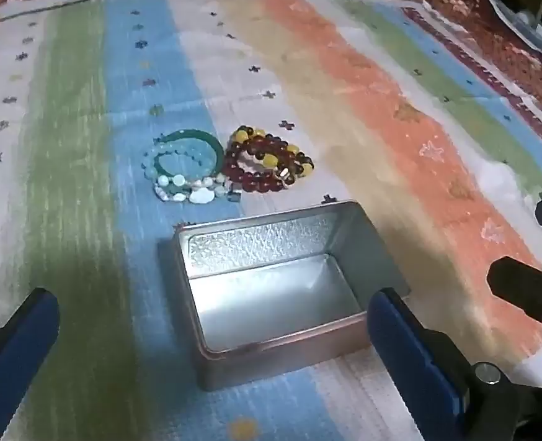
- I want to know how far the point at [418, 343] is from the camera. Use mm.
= 87
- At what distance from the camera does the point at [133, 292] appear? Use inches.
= 10.7
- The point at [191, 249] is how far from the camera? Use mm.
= 260
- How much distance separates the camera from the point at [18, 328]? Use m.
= 0.078
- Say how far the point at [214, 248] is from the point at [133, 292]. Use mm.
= 72
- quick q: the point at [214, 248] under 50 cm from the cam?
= yep
